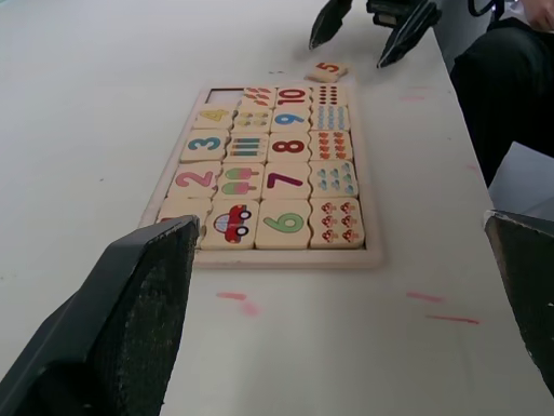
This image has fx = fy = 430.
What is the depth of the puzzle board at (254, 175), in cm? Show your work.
Actual size ≈ 13.0 cm
Edge pixels: (160, 177), (369, 174)
Size in pixels = √((369 - 160)² + (177 - 174)²) = 209 px
Distance from the camera = focal length × actual size / size in pixels = 430 × 13.0 / 209 = 26.7 cm
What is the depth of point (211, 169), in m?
0.270
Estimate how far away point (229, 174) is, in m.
0.267
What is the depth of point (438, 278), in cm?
20.7
